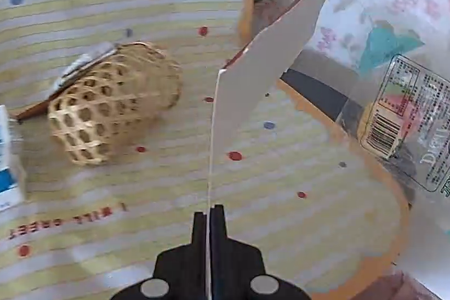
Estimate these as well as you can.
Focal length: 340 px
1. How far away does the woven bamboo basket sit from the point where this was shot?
approximately 274 millimetres
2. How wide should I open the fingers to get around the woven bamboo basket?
approximately 80 millimetres
